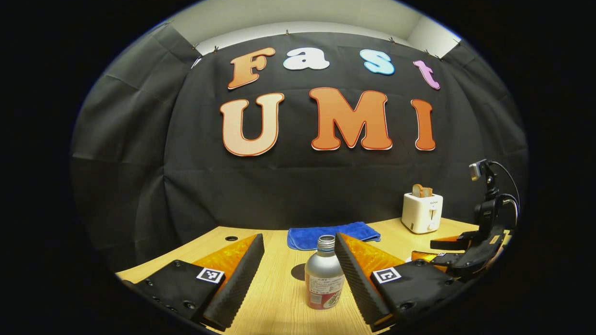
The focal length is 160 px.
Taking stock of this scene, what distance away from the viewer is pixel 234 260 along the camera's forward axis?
8.7 cm

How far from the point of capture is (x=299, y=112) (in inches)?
25.15

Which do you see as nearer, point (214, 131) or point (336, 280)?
point (336, 280)

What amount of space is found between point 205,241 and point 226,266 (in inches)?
22.79

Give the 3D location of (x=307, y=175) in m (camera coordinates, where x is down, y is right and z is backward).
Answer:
(0.040, 0.039, -0.646)

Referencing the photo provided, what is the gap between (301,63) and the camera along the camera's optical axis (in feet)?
2.10

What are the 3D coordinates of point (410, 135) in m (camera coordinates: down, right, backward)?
(-0.177, 0.549, -0.591)

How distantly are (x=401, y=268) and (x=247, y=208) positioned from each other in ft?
2.22

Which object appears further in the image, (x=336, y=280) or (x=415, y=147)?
(x=415, y=147)

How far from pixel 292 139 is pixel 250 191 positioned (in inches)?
12.44

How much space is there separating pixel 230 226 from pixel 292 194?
0.37m

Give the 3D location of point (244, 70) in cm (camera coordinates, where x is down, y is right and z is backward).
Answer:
(-59.4, -29.1, -64.4)

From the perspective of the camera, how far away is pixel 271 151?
643 mm

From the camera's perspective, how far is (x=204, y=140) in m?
0.65

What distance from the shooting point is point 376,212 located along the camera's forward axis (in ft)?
2.10

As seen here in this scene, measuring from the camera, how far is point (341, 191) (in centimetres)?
64.7

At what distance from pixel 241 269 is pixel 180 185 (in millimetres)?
819

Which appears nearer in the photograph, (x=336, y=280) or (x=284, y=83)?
(x=336, y=280)

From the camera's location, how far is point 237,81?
646 millimetres

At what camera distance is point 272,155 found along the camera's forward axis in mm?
644

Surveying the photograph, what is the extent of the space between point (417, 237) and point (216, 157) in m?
0.95
